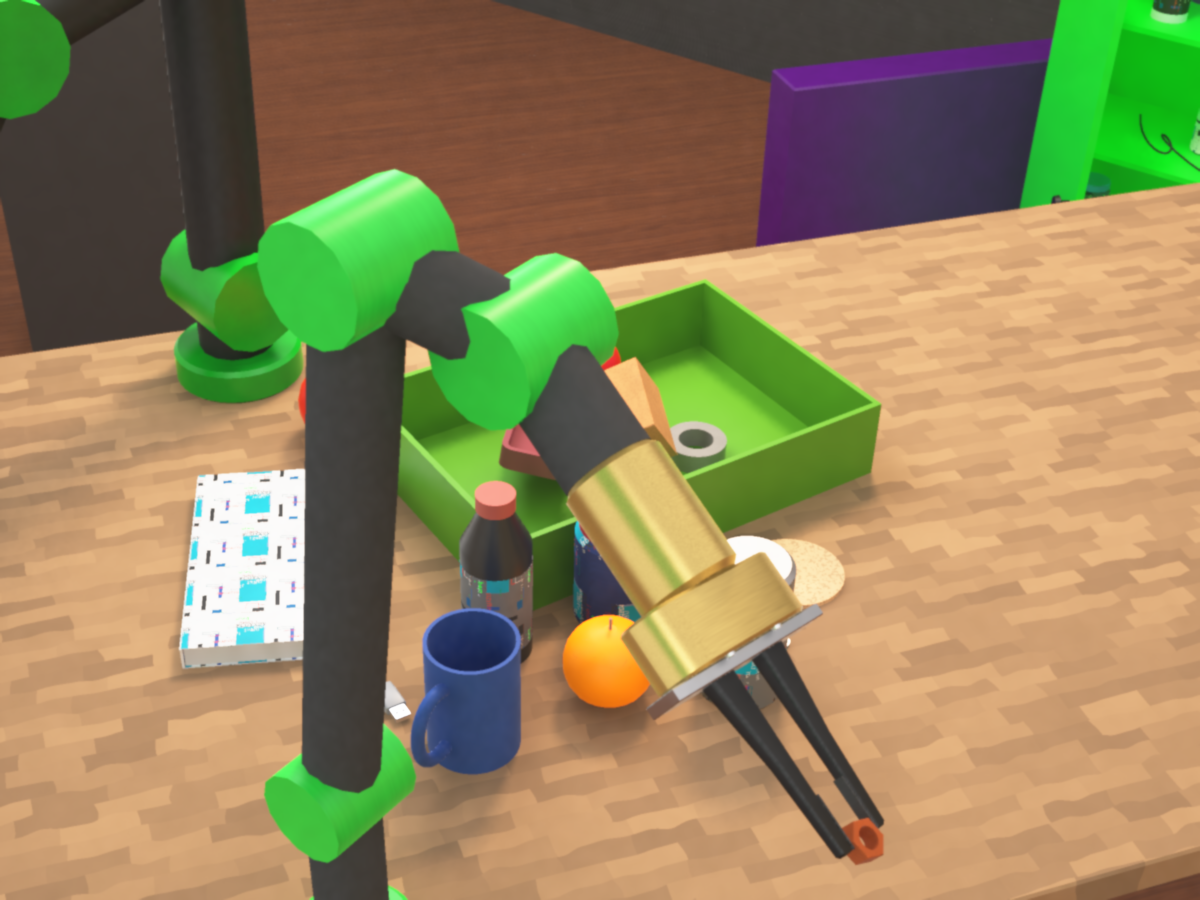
does the camera sit more than 4 meters from the surface at <1010, 403>
Answer: No
how far away is the bottle near <498, 560> from the surface at <1085, 514>
No need to be exact.
Answer: 0.6 meters
What's the z-distance of the mug near <473, 700> from the camera? No need to be exact.
Answer: 1.1 meters
How far off is the nut near <869, 838> from whoever took this picture? No need to be exact.
Answer: 0.7 meters
Range to the surface at <436, 630>? No need to be exact.
Answer: 1.1 meters
Along the viewing direction, how far away is the bottle near <498, 560>? No need to be exact.
Answer: 1.2 meters
